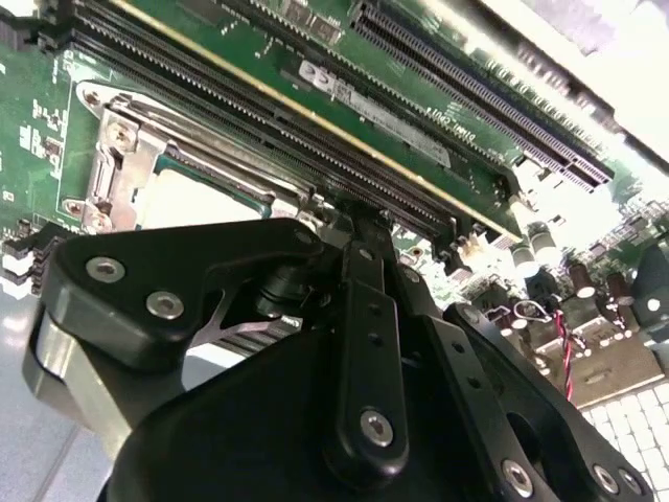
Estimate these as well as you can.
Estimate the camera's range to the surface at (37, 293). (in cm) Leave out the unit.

19.3

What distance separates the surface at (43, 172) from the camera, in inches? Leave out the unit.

6.2

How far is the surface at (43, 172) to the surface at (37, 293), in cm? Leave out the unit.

6.8

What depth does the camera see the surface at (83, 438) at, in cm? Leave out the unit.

17.8

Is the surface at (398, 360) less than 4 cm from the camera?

No

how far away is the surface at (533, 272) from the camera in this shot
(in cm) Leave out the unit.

15.4

